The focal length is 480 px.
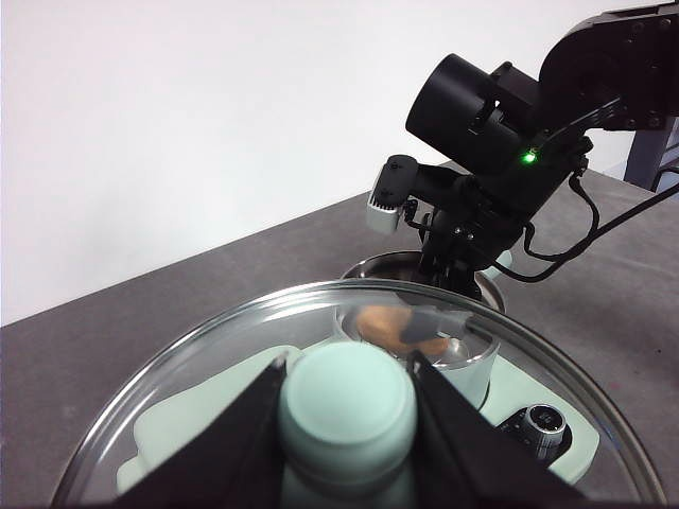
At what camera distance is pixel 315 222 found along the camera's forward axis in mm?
821

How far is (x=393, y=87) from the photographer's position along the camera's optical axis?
0.828 meters

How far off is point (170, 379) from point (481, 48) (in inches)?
36.01

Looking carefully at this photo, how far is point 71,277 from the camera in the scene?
661 millimetres

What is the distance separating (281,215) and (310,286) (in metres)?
0.646

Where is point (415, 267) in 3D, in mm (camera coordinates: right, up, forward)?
(69, -13, 489)

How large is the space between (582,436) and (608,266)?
0.380 m

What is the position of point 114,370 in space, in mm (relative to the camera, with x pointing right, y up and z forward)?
(-273, -135, 566)

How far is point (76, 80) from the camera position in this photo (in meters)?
0.559

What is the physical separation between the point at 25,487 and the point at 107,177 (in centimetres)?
36.5

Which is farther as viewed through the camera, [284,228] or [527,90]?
[284,228]

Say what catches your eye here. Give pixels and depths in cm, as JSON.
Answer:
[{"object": "lid", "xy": [191, 371], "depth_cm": 16.4}]

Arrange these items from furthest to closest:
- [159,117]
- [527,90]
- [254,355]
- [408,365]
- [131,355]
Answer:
[159,117]
[131,355]
[527,90]
[254,355]
[408,365]

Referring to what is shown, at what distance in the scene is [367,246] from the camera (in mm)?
755

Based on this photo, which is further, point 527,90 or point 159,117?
point 159,117

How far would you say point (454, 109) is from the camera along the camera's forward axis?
0.330m

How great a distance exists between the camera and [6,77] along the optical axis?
0.519 meters

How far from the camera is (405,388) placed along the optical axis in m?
0.098
